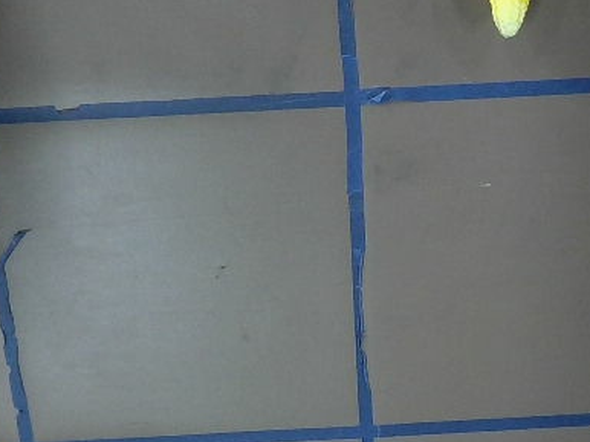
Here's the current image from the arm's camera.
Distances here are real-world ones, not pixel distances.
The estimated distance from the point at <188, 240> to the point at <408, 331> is 164 mm.
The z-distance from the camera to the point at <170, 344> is 511 mm.
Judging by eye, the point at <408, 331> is 495 mm from the camera.
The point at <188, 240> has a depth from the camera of 491 mm.
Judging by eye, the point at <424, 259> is 481 mm from the camera.
